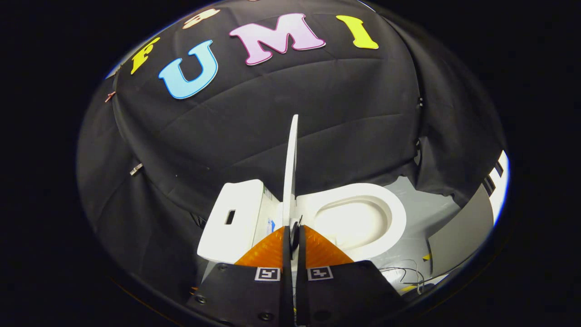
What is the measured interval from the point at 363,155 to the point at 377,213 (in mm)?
440

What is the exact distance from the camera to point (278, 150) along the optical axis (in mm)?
703

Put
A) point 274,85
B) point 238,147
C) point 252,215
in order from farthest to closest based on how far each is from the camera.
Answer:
point 238,147 > point 274,85 > point 252,215

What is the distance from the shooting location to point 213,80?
1.356 ft

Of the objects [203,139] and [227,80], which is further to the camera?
[203,139]

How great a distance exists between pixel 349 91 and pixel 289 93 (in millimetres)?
277

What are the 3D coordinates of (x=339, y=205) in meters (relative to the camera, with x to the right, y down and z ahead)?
(0.204, 0.208, 0.619)

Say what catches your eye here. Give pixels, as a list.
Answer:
- white toilet lid [290, 168]
- grey panel [458, 236]
- grey floor [426, 213]
- tank [231, 218]

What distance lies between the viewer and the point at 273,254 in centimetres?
9.1

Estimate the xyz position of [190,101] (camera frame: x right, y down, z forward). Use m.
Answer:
(-0.453, -0.319, 0.449)

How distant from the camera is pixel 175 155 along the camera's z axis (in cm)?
62.8

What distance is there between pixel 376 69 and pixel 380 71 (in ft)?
0.103

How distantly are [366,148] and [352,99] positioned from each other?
13.96 inches

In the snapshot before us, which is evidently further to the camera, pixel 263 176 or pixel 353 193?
pixel 263 176

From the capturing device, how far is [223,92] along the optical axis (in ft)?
1.528

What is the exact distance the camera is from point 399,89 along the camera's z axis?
540 millimetres

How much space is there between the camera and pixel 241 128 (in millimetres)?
597

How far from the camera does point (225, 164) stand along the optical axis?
0.711 metres
